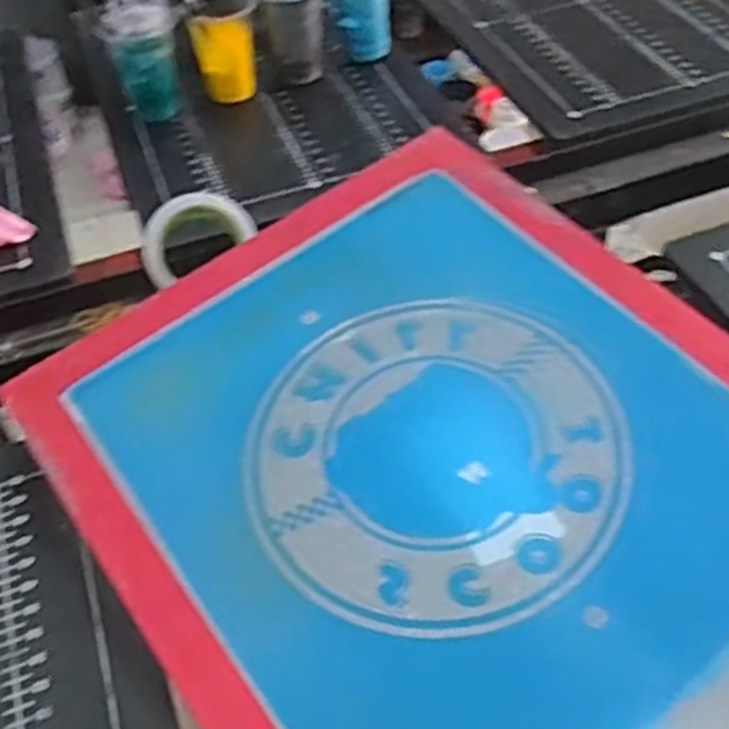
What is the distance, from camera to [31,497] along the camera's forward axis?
0.69 m

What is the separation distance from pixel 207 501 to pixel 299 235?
0.27 meters

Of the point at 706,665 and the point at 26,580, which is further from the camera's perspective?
the point at 26,580

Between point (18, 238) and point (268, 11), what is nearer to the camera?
point (18, 238)

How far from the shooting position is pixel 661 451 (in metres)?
0.60

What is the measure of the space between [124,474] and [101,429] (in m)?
0.05

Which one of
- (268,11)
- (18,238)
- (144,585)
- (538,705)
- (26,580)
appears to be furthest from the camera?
(268,11)

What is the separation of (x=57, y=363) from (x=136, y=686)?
0.901 feet

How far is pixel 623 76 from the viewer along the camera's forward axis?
43.11 inches

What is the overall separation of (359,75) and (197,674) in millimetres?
838

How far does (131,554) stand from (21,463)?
7.59 inches

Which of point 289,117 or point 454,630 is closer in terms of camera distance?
point 454,630

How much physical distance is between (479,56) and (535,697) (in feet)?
2.96

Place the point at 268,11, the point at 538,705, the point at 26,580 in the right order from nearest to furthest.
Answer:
the point at 538,705 → the point at 26,580 → the point at 268,11

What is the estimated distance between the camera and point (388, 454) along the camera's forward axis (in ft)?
2.07

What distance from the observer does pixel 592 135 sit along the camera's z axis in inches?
39.92

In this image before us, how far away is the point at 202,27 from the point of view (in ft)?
3.40

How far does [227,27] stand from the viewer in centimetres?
103.3

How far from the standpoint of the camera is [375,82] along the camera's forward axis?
1122 millimetres

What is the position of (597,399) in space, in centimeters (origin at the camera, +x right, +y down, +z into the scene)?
(17.3, 2.6, 63.5)

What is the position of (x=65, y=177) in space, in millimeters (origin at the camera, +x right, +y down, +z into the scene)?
(-940, -590, 2662)

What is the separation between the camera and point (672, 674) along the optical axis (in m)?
0.52

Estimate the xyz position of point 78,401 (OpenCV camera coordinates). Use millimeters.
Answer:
(-231, 30, 686)
